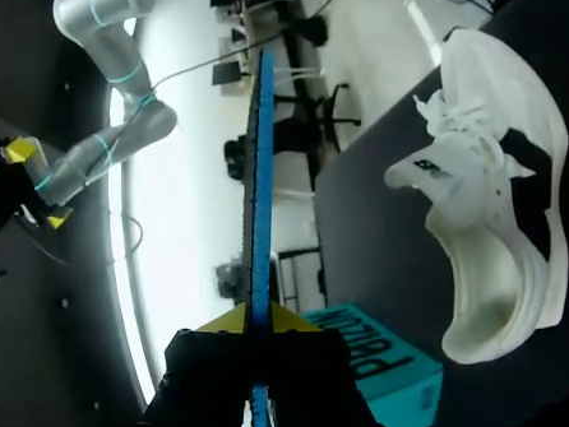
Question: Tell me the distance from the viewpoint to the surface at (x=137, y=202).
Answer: 3084 mm.

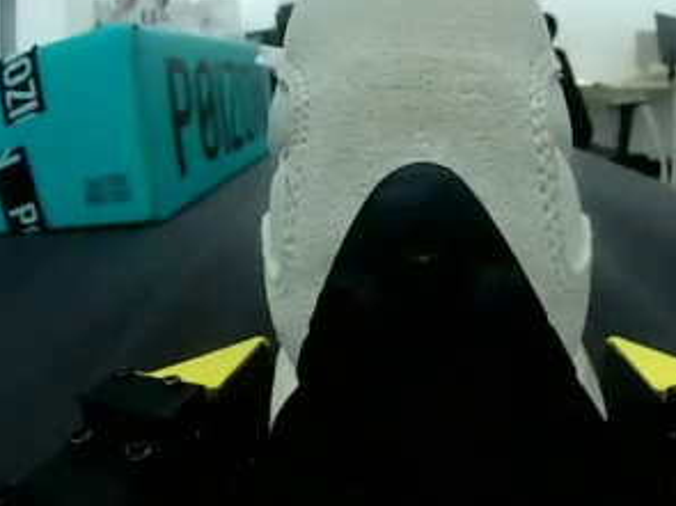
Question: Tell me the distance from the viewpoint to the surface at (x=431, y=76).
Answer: 67 mm.

